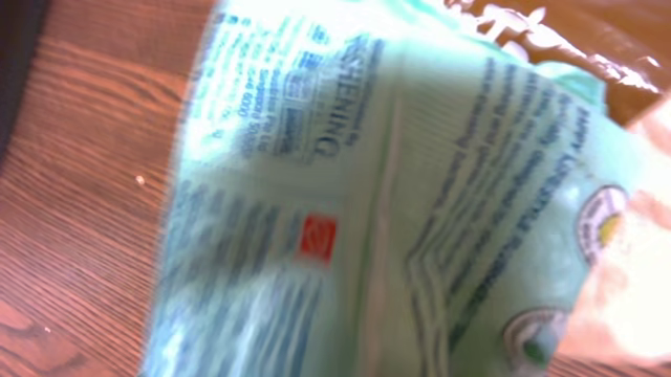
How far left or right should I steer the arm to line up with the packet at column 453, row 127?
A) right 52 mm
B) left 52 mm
A)
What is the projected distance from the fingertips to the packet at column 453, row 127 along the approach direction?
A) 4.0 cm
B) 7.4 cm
B)
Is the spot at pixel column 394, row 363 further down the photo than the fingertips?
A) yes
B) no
A)
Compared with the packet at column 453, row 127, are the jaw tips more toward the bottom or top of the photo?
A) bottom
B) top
A)
